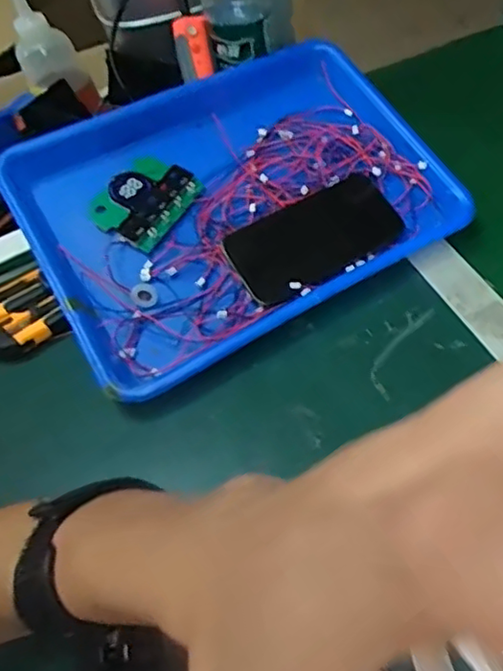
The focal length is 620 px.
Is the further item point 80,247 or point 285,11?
point 285,11

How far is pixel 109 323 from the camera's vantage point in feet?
1.635

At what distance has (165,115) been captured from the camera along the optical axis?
1.866ft

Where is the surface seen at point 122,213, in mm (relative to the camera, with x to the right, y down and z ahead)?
(-105, -102, 535)

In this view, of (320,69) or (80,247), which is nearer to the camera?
(80,247)

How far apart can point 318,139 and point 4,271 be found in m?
0.294

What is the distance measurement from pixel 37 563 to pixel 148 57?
529 mm

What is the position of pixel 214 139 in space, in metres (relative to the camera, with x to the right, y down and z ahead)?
(-0.033, -0.182, 0.585)

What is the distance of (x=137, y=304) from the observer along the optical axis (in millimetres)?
505

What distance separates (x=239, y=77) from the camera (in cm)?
56.9

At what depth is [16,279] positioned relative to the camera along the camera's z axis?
0.555 m

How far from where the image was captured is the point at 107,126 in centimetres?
55.2

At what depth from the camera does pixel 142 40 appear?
0.632m

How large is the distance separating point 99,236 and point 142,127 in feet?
0.373

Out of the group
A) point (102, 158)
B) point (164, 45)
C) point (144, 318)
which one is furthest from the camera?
point (164, 45)

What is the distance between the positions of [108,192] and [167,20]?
21.2 cm

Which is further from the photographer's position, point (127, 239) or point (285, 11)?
point (285, 11)

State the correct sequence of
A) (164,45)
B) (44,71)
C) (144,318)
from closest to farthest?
(144,318), (164,45), (44,71)

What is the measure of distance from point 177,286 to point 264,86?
0.211 meters

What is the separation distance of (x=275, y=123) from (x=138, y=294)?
21.5 cm

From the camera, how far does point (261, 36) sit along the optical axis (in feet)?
1.854

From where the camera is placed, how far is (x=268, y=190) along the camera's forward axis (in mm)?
545

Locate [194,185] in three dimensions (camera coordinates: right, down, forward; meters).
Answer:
(-0.048, -0.129, 0.543)
